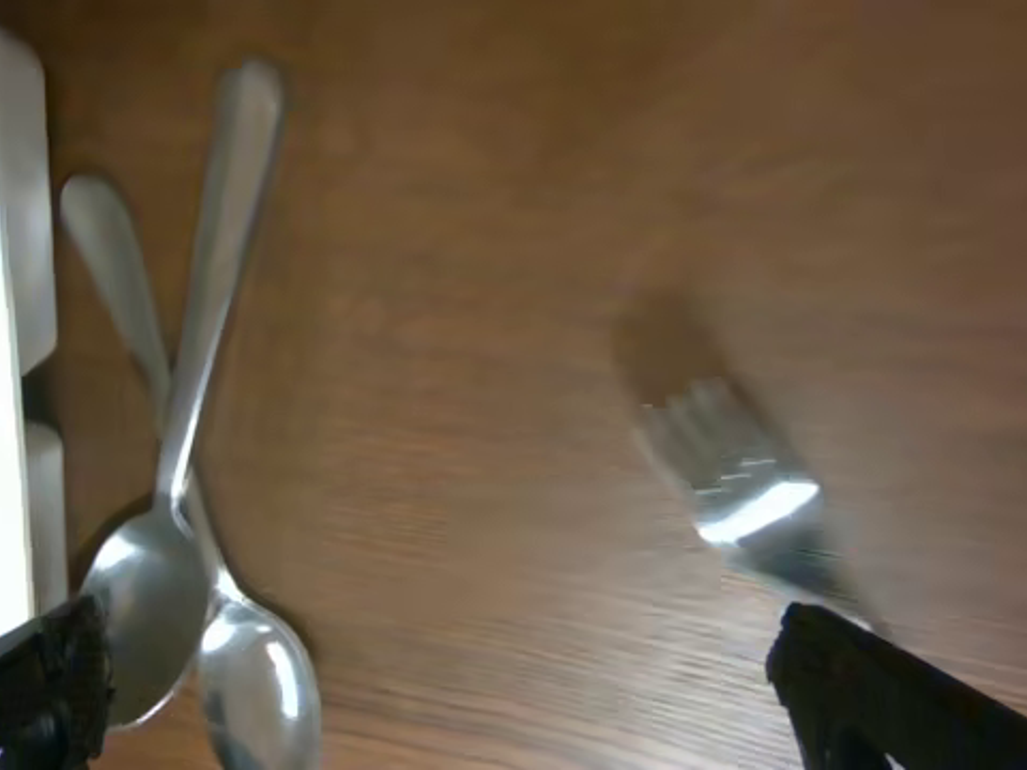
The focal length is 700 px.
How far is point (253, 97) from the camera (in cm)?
17.2
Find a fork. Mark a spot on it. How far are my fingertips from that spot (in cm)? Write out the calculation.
Where the fingertips would meet: at (439, 637), depth ≈ 9.5 cm
Fork: at (737, 482), depth ≈ 17.6 cm
Forward = object depth - fingertip depth = 17.6 - 9.5 = 8.1 cm
Right of the fingertips ≈ 7.5 cm
Down from the fingertips ≈ -0.9 cm
Distance = √(forward² + right² + down²) = √(8.1² + 7.5² + (-0.9)²) = 11.1 cm
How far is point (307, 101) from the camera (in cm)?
17.0
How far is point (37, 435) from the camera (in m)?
0.204
